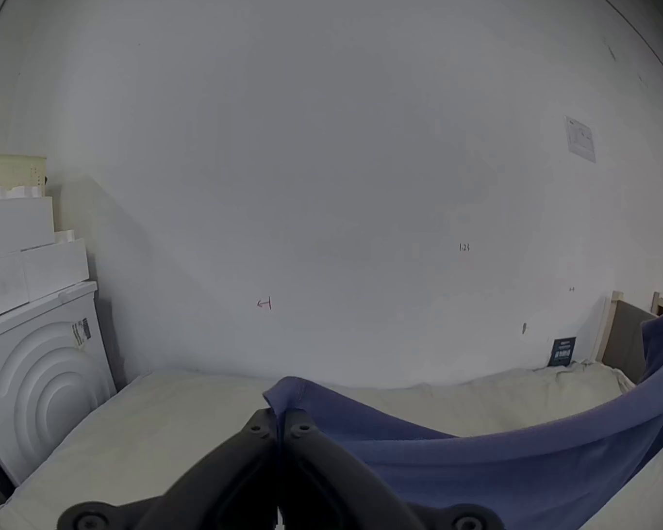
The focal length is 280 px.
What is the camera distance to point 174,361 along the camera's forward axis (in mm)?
847

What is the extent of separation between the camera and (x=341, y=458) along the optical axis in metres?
0.069

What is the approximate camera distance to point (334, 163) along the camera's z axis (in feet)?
2.553

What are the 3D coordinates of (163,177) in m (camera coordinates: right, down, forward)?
(-0.526, -0.300, 0.753)

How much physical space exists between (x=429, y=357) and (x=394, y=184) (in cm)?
57.4

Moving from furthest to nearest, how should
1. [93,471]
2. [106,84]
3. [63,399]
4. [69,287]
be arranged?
[106,84] → [69,287] → [63,399] → [93,471]

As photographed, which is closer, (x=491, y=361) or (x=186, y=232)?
(x=186, y=232)

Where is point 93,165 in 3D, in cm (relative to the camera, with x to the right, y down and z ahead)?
(-85.6, -40.5, 72.1)

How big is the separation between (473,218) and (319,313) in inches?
23.17

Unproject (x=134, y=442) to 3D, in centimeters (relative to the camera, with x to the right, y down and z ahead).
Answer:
(-45.0, 42.1, 43.8)

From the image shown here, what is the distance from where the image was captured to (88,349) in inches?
24.39

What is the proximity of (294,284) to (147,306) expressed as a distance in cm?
53.8

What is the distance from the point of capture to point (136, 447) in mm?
426

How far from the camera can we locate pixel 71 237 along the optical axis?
2.102 feet

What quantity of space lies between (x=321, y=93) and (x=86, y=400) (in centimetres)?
122.8

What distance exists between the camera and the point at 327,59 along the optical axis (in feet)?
2.363

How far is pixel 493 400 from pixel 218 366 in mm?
941

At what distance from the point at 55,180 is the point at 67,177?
0.279ft

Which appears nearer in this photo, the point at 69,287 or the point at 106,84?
the point at 69,287

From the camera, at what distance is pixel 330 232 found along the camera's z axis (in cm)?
81.0

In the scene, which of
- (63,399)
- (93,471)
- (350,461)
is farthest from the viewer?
(63,399)

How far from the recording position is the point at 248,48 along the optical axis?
2.286 feet

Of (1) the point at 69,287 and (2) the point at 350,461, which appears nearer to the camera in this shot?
(2) the point at 350,461
